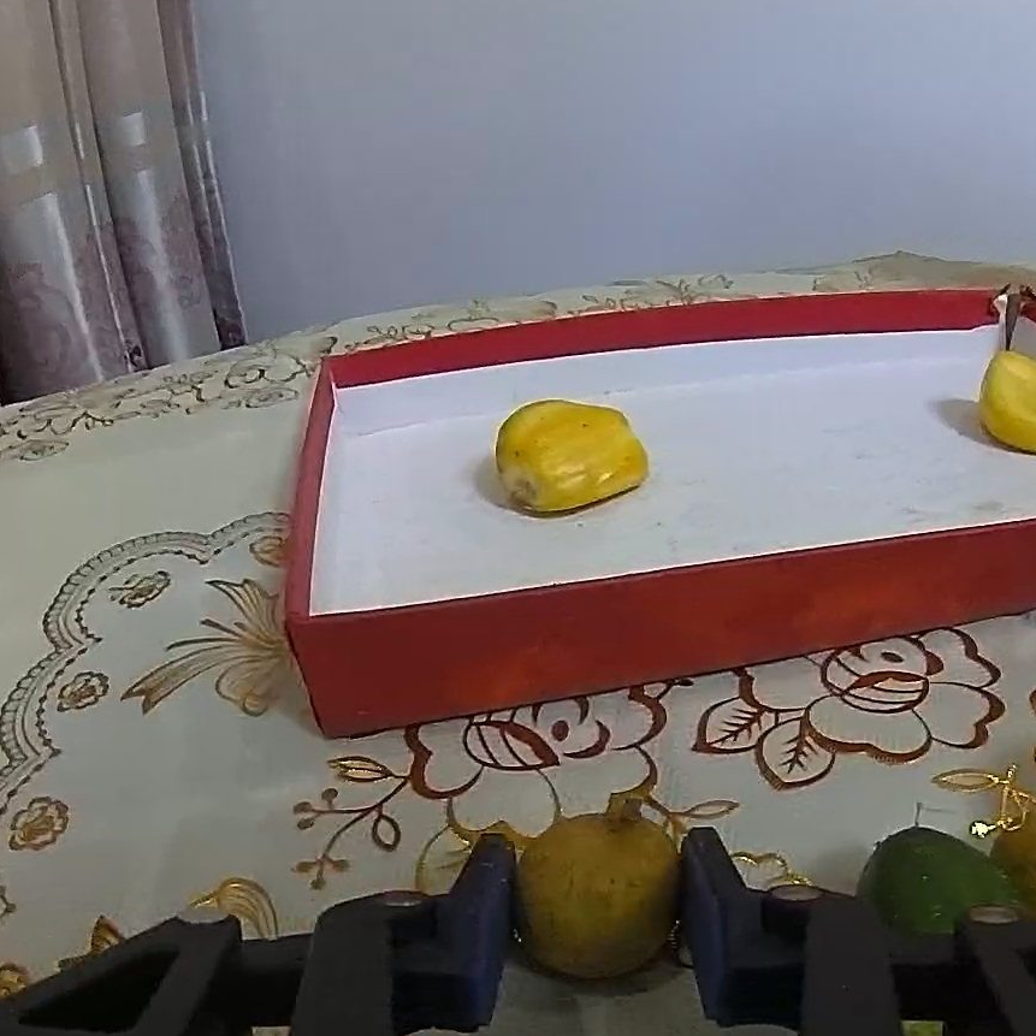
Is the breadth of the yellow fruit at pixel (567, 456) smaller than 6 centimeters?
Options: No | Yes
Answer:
Yes
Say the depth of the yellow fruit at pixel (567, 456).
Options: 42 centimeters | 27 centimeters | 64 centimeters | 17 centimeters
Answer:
27 centimeters
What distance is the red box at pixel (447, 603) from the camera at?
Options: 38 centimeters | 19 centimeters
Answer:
19 centimeters
